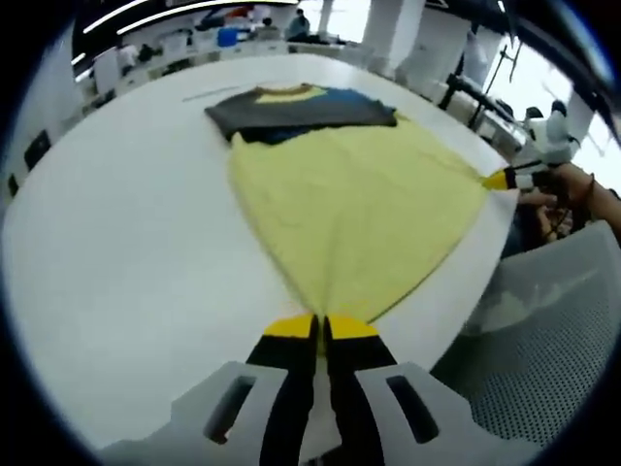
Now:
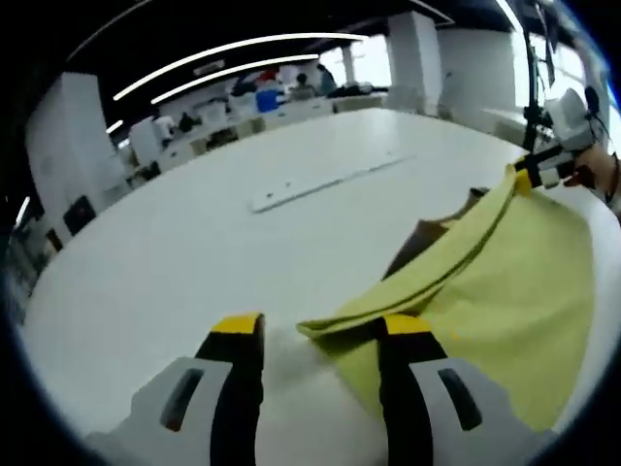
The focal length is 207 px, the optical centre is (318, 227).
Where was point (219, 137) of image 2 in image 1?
[177, 67]
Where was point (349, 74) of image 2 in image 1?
[323, 24]
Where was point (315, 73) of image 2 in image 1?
[290, 17]
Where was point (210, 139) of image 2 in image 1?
[167, 68]
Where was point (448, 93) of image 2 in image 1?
[413, 62]
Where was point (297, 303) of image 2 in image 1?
[186, 121]
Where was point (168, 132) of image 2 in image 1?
[132, 60]
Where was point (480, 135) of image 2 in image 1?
[384, 81]
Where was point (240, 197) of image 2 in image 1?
[178, 96]
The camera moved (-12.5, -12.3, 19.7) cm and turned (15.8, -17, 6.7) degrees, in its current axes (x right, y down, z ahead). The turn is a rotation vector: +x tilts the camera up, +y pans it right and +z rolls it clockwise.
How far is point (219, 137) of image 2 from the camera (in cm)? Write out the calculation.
Match in image 1: (177, 67)
Lens distortion: too large to triangulate
Estimated depth ≈ 388.8 cm
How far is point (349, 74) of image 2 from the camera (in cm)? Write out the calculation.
Match in image 1: (323, 24)
Lens distortion: too large to triangulate
Estimated depth ≈ 466.7 cm
